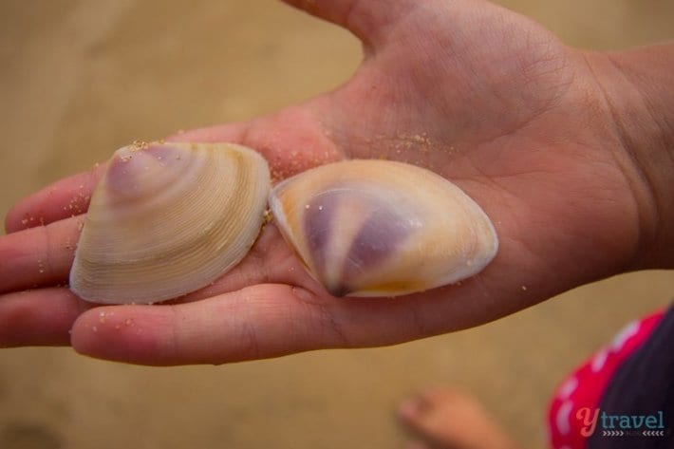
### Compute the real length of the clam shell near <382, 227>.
5.1 cm.

